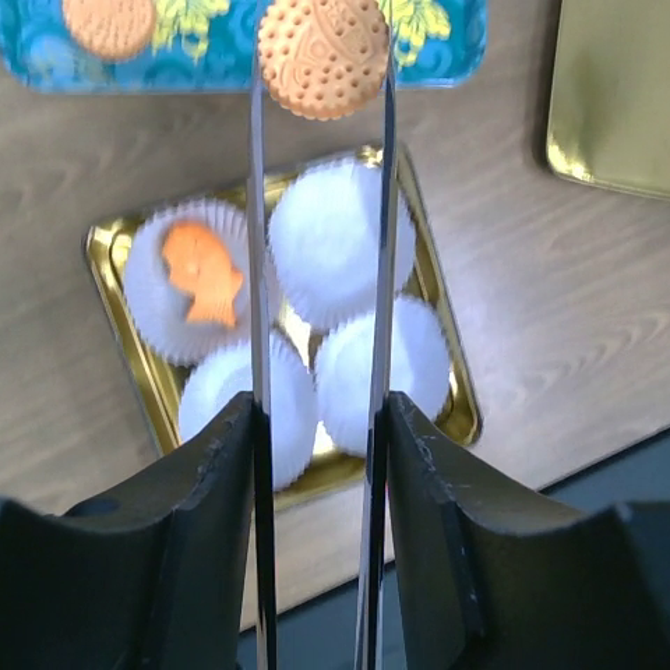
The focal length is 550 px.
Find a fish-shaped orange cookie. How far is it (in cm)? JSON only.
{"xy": [204, 272], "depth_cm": 30.1}
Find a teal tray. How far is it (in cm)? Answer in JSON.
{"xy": [201, 52], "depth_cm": 30.4}
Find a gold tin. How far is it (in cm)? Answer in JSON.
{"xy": [161, 380], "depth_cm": 30.6}
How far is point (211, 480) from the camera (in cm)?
8.7
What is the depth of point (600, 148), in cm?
34.1
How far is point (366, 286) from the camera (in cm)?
32.1
